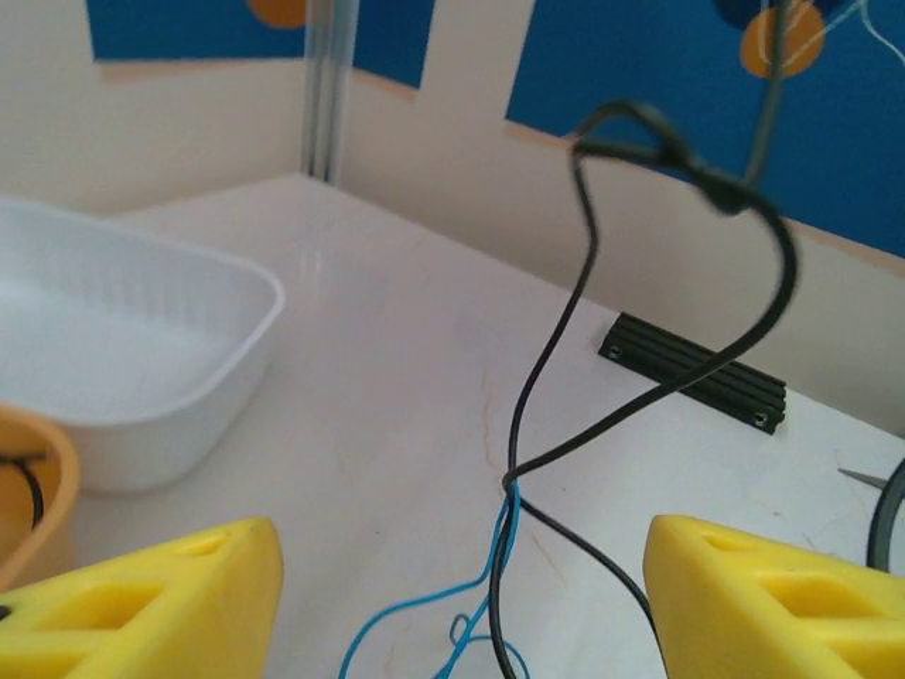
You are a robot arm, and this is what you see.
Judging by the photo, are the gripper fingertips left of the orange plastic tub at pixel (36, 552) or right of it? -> right
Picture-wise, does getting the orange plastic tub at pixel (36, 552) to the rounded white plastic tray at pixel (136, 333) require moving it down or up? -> up
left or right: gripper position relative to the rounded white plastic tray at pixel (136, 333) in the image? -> right
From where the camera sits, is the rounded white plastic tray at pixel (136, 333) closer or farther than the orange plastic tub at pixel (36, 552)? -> farther
